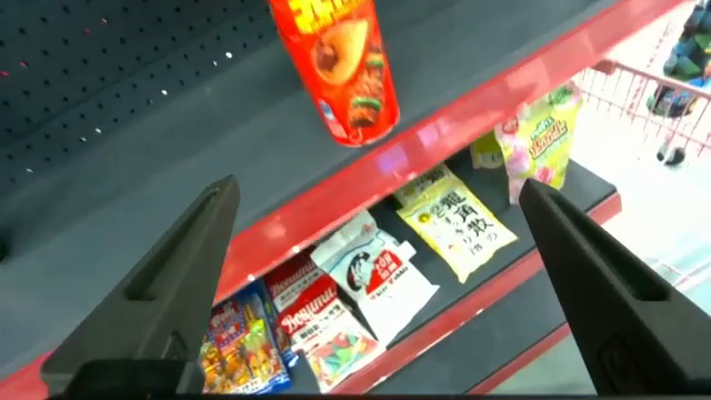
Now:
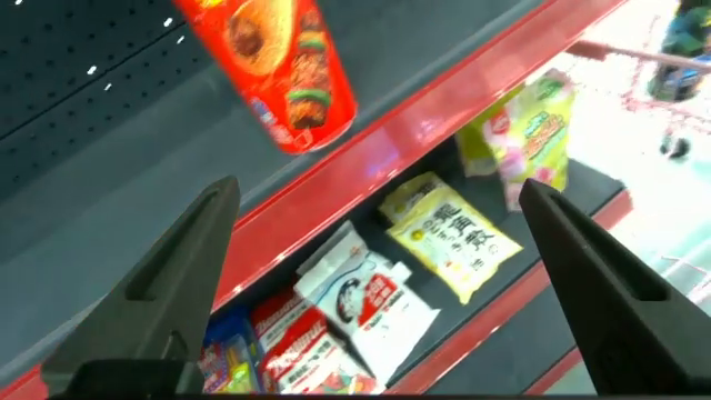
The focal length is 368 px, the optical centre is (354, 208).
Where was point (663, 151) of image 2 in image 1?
[660, 158]
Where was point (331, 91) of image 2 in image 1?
[383, 100]
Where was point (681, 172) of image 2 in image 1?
[675, 178]
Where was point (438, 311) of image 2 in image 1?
[437, 287]
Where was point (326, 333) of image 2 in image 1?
[336, 299]
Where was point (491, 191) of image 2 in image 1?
[495, 184]
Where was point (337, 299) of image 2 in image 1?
[348, 269]
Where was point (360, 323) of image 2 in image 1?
[367, 292]
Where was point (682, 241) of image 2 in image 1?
[664, 244]
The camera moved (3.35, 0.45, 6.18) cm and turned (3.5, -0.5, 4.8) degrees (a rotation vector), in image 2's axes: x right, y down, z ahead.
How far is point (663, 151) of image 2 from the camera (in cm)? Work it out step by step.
In image 1: (660, 158)
Lens distortion: small
With the camera's turn undone = (660, 158) rotated by (-3.5, 0.5, -4.8) degrees = (658, 155)
Disparity in x = 658 - 663 = -5 px, too small to triangulate
Estimated depth ~ 112.4 cm
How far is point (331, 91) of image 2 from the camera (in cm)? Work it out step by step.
In image 1: (383, 100)
Lens distortion: small
With the camera's turn undone = (383, 100) rotated by (-3.5, 0.5, -4.8) degrees = (378, 122)
Disparity in x = 378 - 331 = 47 px
Pixels from centre = 378 - 354 = 24 px
Depth = (focal length * move right - pixels from centre * move ahead) / disparity = (368 * 3.35 - 24 * 6.18) / 47 = (1232.8 - 148.32) / 47 = 1084.48 / 47 = 23.1 cm
